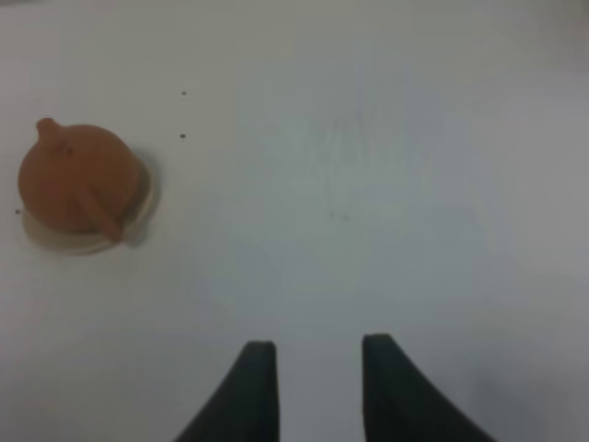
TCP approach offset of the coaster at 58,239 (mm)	323
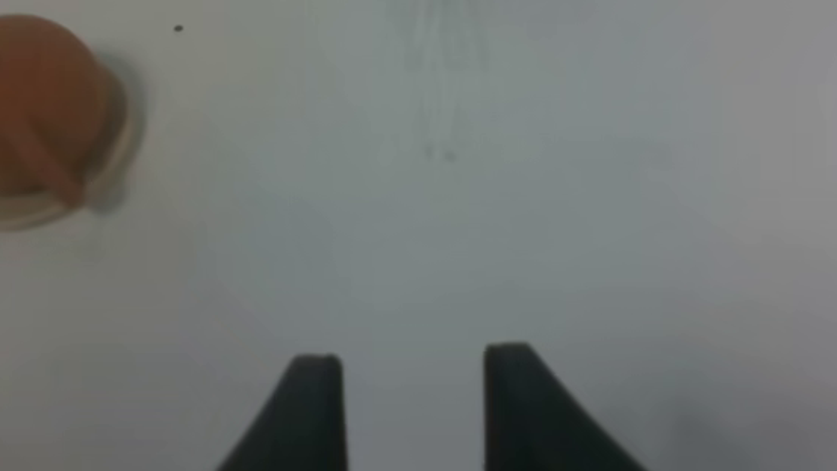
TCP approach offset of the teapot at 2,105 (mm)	321
